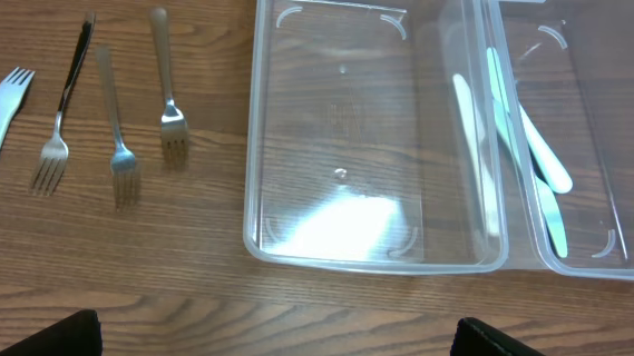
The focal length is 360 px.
**Does the metal handle @ x=159, y=16 lie left or right of the jaws?**
left

**In the approach direction, what's the distance between the fingertips and the metal fork @ x=125, y=166 (centimetres)? Leave out the unit.**
24.8

**What is the forward (approach-axis) distance from the jaw tips to the metal handle @ x=159, y=16 (centimetres)? Leave out the unit.**
36.3

**Give the horizontal offset in the image from the fingertips to the metal fork @ x=125, y=166. Give it in centimetres.**
left 14.4

